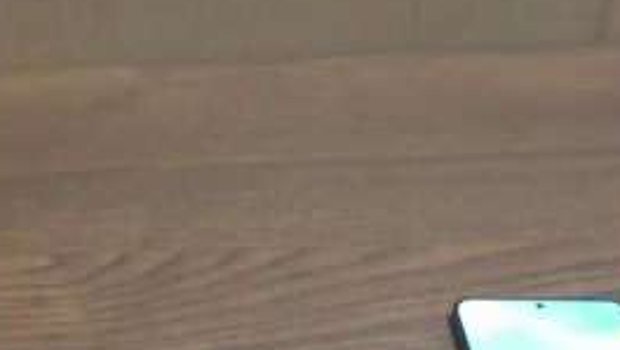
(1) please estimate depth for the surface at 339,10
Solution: ~610 millimetres.
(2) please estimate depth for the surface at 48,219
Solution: ~416 millimetres.
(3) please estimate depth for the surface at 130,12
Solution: ~586 millimetres.
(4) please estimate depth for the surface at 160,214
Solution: ~425 millimetres.
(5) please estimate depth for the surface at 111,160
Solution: ~475 millimetres.
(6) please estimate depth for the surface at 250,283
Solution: ~378 millimetres.
